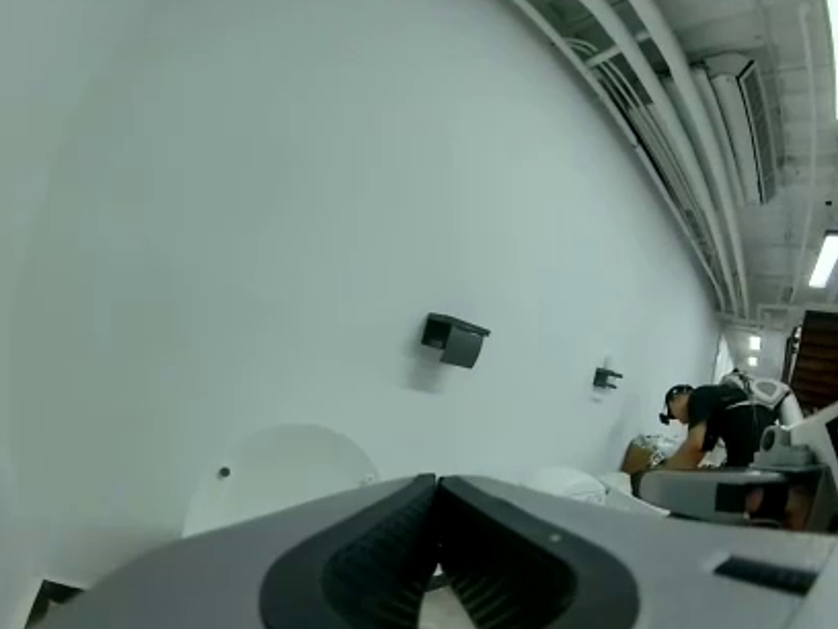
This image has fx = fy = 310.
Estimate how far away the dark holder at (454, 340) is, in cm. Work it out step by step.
Physical size ~ 18.6 cm
Edges: (421, 330), (479, 351)
Size in pixels = sqrt((479 - 421)**2 + (351 - 330)**2) = 62 px
Distance = focal length * physical size / size in pixels = 310 * 18.6 / 62 = 93.0 cm
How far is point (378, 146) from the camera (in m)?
0.79
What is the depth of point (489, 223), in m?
1.05
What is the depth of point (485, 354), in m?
1.10
